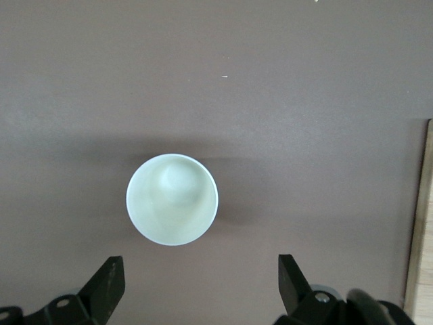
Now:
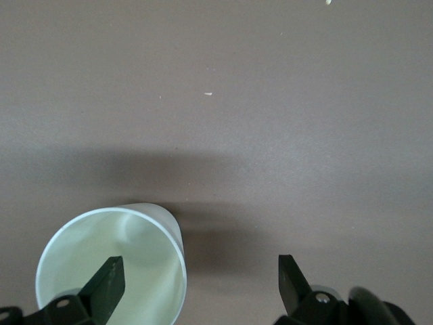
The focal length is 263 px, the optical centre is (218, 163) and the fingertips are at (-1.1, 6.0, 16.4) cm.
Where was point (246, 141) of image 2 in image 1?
[254, 111]
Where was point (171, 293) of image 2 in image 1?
[204, 217]
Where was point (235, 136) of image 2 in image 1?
[246, 108]
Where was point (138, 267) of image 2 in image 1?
[177, 206]
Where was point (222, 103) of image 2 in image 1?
[235, 83]
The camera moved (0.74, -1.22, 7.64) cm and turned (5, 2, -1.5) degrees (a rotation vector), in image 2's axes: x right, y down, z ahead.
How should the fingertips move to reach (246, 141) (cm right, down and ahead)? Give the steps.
In image 1: (254, 111)
Lens distortion: small
Without the rotation = (254, 111) rotated by (-5, -2, 1.5) degrees = (245, 135)
Disparity in y = 135 - 141 = -6 px, too small to triangulate
Estimated depth ≈ 21.1 cm
Right of the camera = (x - centre x) * depth / focal length = (246 - 218) * 21.1 / 263 = 2.2 cm
Down from the camera = (y - centre y) * depth / focal length = (141 - 163) * 21.1 / 263 = -1.8 cm
Offset = (right, down, depth) - fingertips = (2.2, -1.8, 21.1) - (-1.1, 6.0, 16.4) = (3.3, -7.8, 4.7) cm
Would the fingertips close on that exact spot? no
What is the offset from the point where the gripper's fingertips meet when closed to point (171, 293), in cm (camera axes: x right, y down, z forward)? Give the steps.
In image 1: (204, 217)
Lens distortion: small
Without the rotation = (204, 217) rotated by (-5, -2, 1.5) degrees = (193, 241)
Disparity in y = 241 - 293 = -52 px
Pixels from centre = 241 - 163 = 78 px
Depth = (focal length * move down - pixels from centre * move ahead) / disparity = (263 * (-1.22) - 78 * 7.64) / (-52) = (-320.86 - 595.92) / (-52) = -916.78 / (-52) = 17.6 cm
Right of the camera = (x - centre x) * depth / focal length = (171 - 218) * 17.6 / 263 = -3.1 cm
Down from the camera = (y - centre y) * depth / focal length = (293 - 163) * 17.6 / 263 = 8.7 cm
Offset = (right, down, depth) - fingertips = (-3.1, 8.7, 17.6) - (-1.1, 6.0, 16.4) = (-2.0, 2.7, 1.2) cm
Would the fingertips close on that exact spot? no
